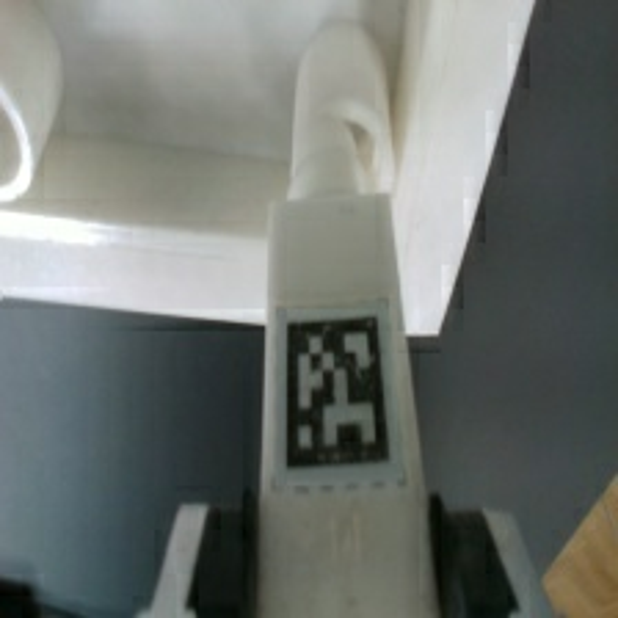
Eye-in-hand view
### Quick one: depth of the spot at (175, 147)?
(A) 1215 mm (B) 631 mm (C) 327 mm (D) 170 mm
D

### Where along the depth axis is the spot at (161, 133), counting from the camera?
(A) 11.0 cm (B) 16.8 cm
B

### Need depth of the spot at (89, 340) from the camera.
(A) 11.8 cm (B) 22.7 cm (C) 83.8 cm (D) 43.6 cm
B

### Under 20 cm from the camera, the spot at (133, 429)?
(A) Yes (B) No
B

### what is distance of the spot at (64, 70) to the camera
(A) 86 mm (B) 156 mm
B

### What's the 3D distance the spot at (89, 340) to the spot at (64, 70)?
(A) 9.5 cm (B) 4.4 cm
A

